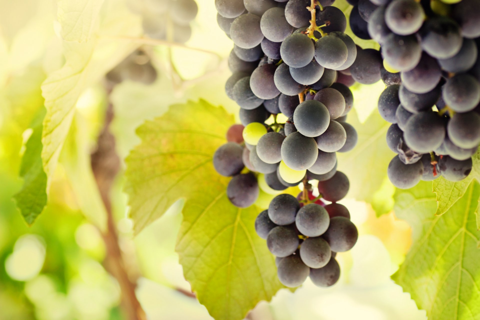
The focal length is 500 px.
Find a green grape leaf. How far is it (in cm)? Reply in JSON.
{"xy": [82, 77], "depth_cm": 27.5}
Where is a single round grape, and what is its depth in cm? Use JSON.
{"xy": [440, 37], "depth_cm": 16.8}
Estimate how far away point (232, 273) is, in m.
0.296
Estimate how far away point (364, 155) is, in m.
0.319
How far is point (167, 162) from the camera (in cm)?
31.8
